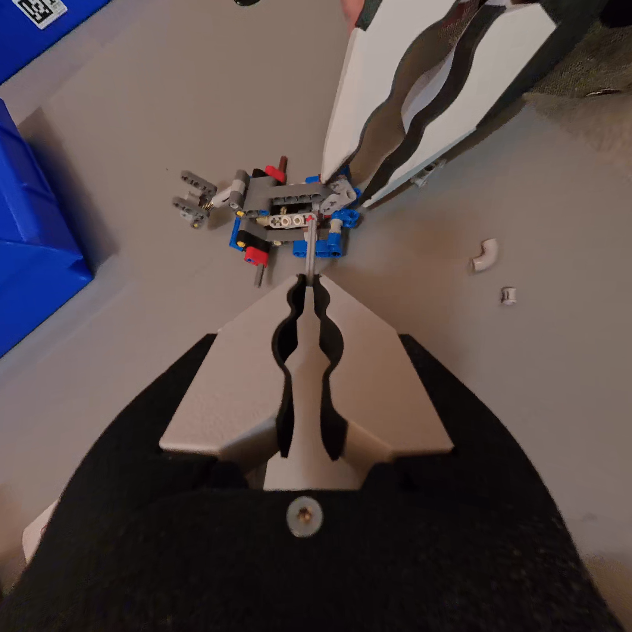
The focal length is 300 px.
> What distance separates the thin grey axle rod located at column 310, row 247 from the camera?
15.4 cm
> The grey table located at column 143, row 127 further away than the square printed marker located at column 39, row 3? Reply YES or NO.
NO
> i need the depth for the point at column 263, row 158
22.2 cm
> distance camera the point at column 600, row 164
17.4 cm
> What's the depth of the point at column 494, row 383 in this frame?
16.6 cm
